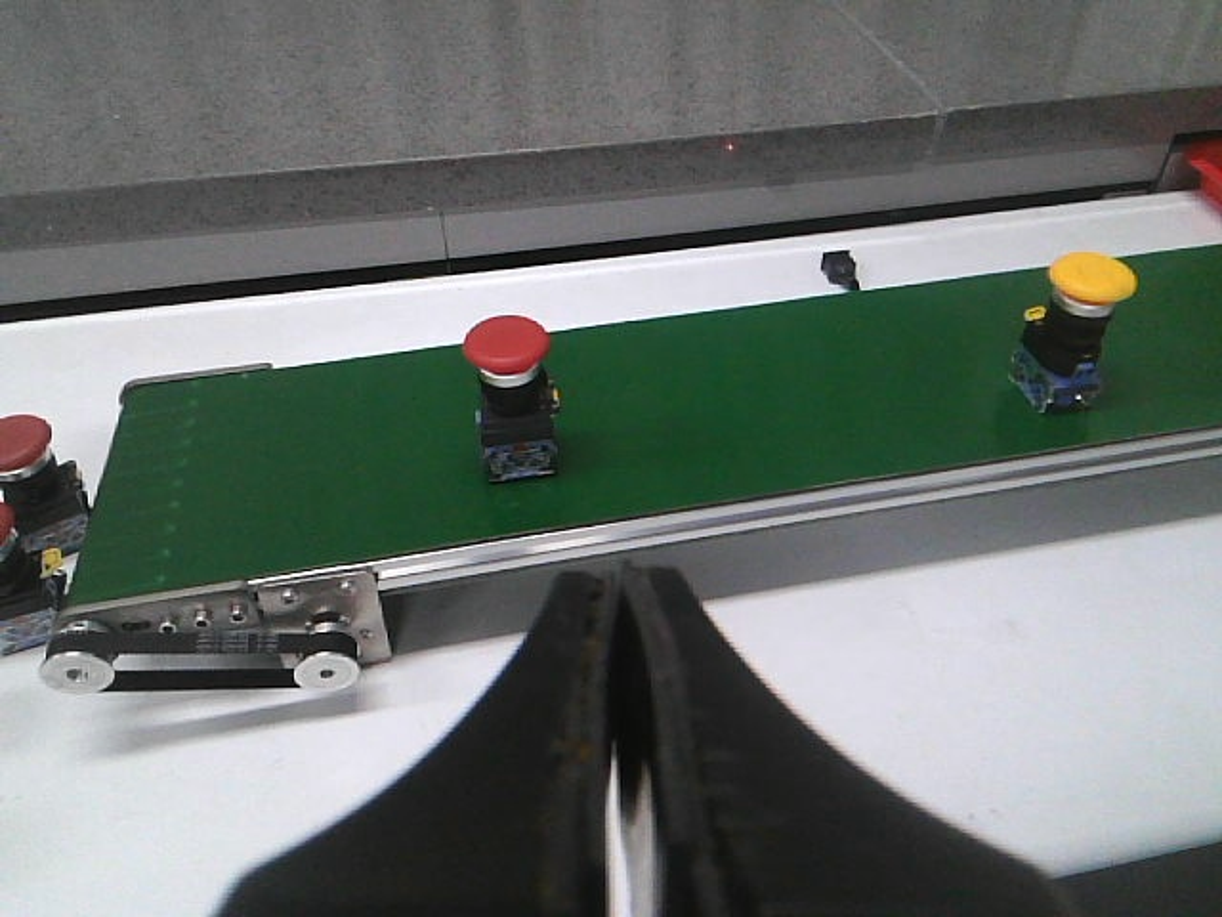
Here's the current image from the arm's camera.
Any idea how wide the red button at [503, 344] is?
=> About 38 mm.
